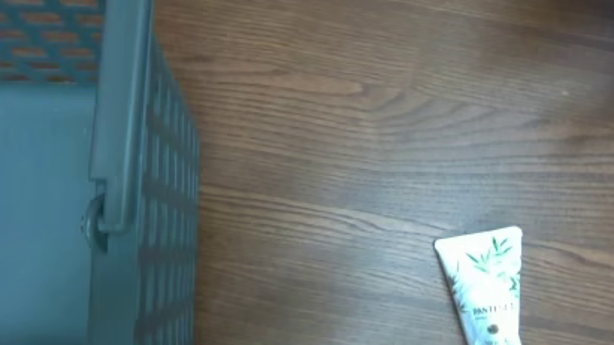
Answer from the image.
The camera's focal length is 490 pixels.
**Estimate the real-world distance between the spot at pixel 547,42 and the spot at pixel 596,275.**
9.3 inches

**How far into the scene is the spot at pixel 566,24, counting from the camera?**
18.8 inches

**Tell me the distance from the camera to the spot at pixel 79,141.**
18.3 inches

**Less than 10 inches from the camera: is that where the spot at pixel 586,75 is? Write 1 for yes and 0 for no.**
0

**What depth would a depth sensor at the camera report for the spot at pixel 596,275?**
17.2 inches

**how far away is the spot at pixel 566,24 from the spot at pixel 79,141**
19.1 inches

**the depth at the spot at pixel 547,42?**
18.7 inches

